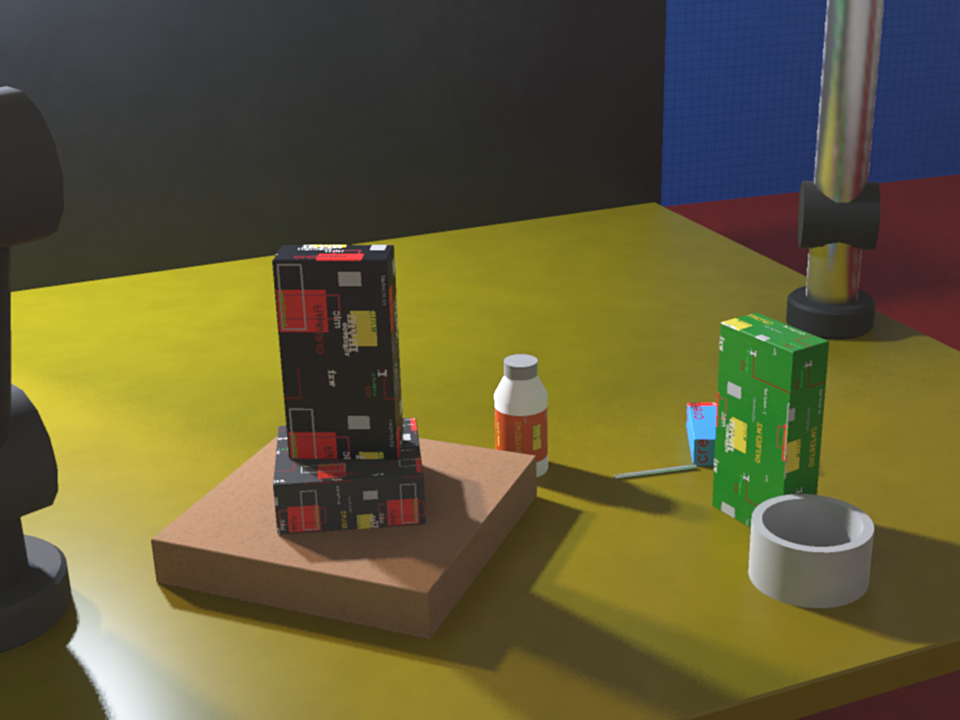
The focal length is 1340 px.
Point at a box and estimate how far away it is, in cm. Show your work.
Position in the image: (339, 351)
Endpoints: (332, 245), (343, 458)
Apparent size = √((343 − 332)² + (458 − 245)²) = 213 px
Real size ≈ 17.1 cm
Depth = focal length × real size / apparent size = 1340 × 17.1 / 213 = 107.6 cm
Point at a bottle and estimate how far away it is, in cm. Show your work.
Position in the image: (522, 410)
Endpoints: (521, 354), (521, 453)
Apparent size = 453 − 354 = 99 px
Real size ≈ 8.9 cm
Depth = focal length × real size / apparent size = 1340 × 8.9 / 99 = 120.5 cm
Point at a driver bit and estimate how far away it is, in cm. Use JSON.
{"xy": [655, 472], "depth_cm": 121.4}
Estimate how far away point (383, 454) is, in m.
1.065
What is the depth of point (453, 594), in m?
1.015
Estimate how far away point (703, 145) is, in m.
4.193
